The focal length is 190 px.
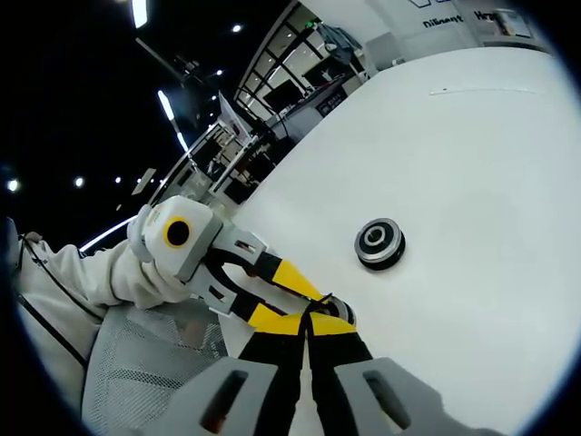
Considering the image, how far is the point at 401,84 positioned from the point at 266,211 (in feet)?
1.735

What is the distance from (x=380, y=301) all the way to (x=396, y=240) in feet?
0.156

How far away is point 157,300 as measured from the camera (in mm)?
231

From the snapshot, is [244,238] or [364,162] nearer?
[244,238]

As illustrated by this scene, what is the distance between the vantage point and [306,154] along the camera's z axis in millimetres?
482

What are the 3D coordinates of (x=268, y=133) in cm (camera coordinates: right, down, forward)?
(-13.4, -36.9, 72.9)

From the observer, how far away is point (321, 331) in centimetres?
8.1

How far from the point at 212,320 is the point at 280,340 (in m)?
0.274

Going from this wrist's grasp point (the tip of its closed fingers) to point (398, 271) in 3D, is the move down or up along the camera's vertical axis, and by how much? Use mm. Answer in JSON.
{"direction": "up", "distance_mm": 24}

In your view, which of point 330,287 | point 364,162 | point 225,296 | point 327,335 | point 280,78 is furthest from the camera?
point 280,78

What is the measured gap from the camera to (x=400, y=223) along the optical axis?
15.9 centimetres

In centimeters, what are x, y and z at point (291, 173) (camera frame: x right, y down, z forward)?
(-2.1, -12.2, 45.7)

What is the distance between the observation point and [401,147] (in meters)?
0.225

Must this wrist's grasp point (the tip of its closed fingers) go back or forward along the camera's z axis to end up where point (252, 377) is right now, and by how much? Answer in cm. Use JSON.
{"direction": "back", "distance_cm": 8.1}

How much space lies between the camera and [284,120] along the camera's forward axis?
2.185 m

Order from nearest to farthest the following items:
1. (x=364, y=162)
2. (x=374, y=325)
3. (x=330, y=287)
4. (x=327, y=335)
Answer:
(x=327, y=335) → (x=374, y=325) → (x=330, y=287) → (x=364, y=162)

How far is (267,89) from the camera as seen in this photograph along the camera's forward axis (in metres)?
4.017

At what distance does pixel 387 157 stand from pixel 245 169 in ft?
12.589

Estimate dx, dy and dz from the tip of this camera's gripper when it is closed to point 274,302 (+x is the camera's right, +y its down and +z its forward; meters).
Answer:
(-0.034, 0.030, 0.081)

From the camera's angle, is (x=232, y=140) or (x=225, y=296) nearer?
(x=225, y=296)

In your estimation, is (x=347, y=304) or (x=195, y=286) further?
(x=195, y=286)

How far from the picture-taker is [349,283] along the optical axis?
0.516 feet

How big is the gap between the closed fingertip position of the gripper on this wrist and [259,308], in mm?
37

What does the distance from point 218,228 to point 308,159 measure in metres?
0.325

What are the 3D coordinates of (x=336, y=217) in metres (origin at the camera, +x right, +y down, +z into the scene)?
(0.043, -0.007, 0.231)

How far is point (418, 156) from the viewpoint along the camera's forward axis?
7.54 inches

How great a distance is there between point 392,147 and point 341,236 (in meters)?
0.157
